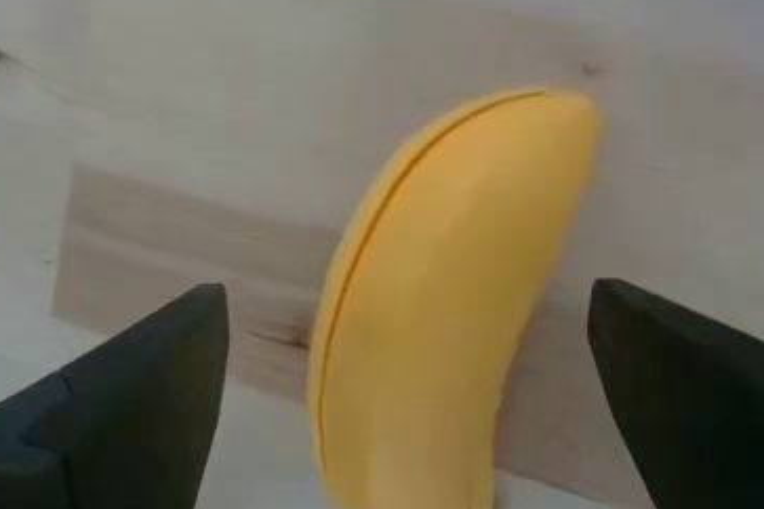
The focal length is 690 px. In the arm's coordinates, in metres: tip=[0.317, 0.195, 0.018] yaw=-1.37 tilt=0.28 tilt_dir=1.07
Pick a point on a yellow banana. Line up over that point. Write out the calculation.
Yellow banana: pixel (438, 322)
Spot straight below the gripper: (410, 302)
Error right in the image ≈ 0.004 m
Error up in the image ≈ -0.004 m
Image right, in the arm's axes = (cos(yaw), sin(yaw)) = (cos(-1.37), sin(-1.37)) = (0.199, -0.980)
Image up, in the arm's axes = (-sin(yaw), cos(yaw)) = (0.980, 0.199)
Move = error right * image right + error up * image up = 0.004 * (0.199, -0.980) + (-0.004) * (0.980, 0.199) = (-0.003, -0.005) m
Goal = tip + move = (0.317, 0.195) + (-0.003, -0.005) = (0.314, 0.190) m
Distance to move = sqrt((-0.003)^2 + (-0.005)^2) = 0.006 m
Lined up to begin with (within 0.02 m)? 0.006 < 0.02, so yes
